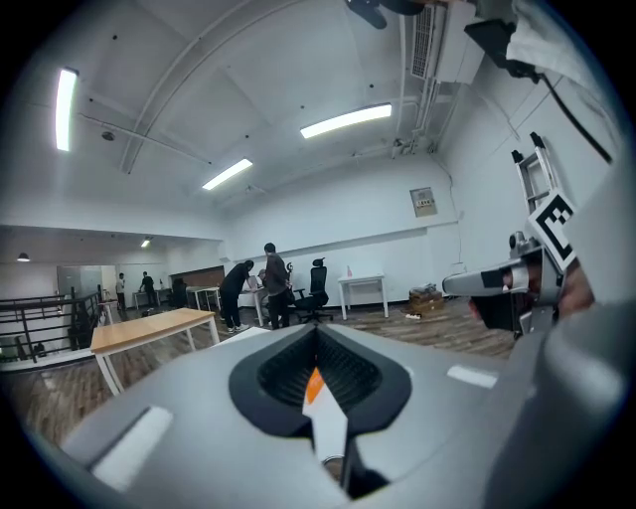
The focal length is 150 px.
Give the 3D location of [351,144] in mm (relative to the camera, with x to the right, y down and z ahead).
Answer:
(670, -1909, 2281)

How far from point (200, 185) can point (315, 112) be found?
8.927 ft

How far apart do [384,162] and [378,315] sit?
2.77 meters

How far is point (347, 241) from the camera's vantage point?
2766 millimetres

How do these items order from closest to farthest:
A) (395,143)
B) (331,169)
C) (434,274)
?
(395,143), (434,274), (331,169)

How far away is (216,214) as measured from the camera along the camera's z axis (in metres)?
3.33

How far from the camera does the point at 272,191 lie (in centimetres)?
318.2

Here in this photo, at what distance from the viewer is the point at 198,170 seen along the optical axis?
89.45 inches

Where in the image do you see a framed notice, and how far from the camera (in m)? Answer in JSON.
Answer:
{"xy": [424, 202], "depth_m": 2.259}

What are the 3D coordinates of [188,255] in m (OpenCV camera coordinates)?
(-4.038, 0.117, 4.033)

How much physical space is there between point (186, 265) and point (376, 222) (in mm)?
5582

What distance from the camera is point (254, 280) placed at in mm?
2873

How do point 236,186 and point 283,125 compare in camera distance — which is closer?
point 283,125

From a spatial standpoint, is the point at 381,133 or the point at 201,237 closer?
the point at 381,133

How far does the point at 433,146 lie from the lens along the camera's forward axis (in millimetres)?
1988

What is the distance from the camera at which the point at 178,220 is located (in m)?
2.43

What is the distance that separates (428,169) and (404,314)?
103.80 inches

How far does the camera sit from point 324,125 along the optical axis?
4.705 ft
